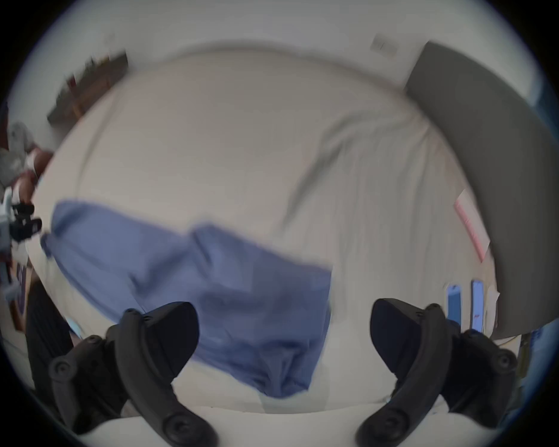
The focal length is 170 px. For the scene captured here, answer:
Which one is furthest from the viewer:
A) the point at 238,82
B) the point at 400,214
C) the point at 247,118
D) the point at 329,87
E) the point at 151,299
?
the point at 329,87

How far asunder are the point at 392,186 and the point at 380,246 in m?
0.147

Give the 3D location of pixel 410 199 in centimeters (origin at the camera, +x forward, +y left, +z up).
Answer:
(29.1, -27.9, 5.1)

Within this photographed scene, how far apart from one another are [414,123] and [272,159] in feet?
2.381

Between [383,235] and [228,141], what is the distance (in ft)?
1.091

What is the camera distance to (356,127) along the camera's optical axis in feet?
1.227

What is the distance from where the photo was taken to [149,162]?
271 mm

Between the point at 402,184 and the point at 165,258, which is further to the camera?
the point at 402,184

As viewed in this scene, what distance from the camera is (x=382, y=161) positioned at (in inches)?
12.92

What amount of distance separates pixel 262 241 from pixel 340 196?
150 millimetres

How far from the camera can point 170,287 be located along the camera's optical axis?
188 millimetres

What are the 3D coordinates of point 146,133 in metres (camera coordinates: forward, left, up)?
(0.311, 0.347, 0.233)

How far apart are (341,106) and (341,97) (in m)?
0.092

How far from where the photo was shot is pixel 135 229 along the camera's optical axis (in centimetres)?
21.0

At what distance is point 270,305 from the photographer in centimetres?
19.2

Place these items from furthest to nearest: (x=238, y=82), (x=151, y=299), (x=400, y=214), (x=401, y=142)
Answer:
(x=238, y=82)
(x=401, y=142)
(x=400, y=214)
(x=151, y=299)

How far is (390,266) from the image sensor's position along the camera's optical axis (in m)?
0.226

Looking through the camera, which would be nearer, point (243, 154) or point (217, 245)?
point (217, 245)

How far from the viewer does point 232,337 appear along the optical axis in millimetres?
171

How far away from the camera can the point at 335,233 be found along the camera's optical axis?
241 mm

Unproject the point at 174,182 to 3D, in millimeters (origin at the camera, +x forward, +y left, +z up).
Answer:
(254, 182, 71)

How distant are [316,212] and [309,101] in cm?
37.6

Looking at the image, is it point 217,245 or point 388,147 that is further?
point 388,147
